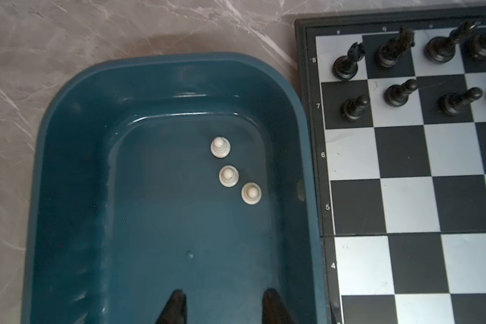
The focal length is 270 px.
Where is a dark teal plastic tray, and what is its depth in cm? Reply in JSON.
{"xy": [140, 229], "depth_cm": 21.3}
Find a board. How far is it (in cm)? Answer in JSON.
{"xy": [468, 205], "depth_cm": 18.5}
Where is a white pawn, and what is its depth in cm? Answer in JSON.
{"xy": [227, 175], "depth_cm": 21.0}
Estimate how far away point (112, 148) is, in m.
0.220
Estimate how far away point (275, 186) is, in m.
0.207
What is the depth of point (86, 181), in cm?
19.8
